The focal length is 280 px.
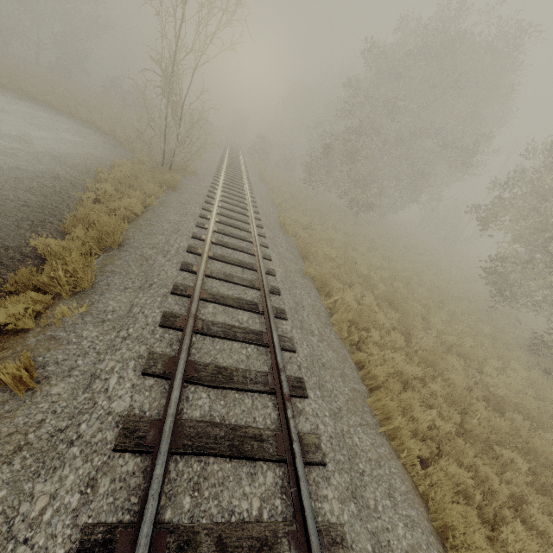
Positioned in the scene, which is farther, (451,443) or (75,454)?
(451,443)

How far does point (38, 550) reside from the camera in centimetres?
213

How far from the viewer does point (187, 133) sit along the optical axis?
1409 centimetres

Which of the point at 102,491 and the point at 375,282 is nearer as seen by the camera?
the point at 102,491

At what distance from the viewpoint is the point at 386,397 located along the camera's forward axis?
17.6 feet

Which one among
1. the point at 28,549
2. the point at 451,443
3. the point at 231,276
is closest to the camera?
the point at 28,549

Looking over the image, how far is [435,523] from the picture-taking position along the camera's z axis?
150 inches

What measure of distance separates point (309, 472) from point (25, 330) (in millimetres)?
4464

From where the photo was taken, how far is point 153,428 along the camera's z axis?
3.12 meters

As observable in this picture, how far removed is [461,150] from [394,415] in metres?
19.6

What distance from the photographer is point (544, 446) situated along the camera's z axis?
5699 mm

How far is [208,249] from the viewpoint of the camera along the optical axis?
7238 millimetres

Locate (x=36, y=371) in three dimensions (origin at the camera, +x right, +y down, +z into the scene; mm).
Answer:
(-2947, 1174, 3398)

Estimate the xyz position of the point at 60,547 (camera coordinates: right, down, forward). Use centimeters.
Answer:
(-170, 213, 218)

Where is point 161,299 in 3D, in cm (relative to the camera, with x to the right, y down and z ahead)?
(-216, 43, 517)

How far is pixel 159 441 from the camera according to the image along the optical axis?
301 centimetres

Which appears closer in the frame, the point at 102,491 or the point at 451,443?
the point at 102,491

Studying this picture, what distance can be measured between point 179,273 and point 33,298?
2477mm

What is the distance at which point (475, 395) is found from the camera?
7.25 m

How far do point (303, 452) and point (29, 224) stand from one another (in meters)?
8.17

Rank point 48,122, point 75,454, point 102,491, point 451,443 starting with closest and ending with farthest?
point 102,491, point 75,454, point 451,443, point 48,122

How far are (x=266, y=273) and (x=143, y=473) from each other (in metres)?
5.47
